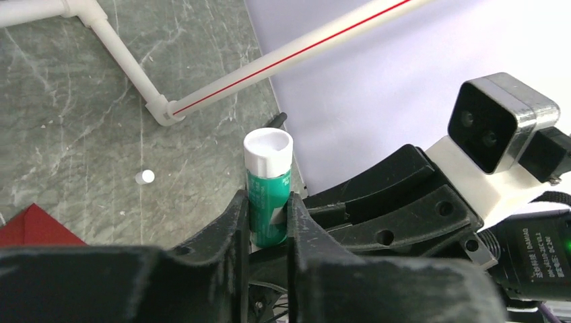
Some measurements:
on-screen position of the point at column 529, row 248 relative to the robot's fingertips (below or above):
below
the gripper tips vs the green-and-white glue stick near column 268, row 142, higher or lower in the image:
lower
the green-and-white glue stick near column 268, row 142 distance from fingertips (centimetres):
4.3
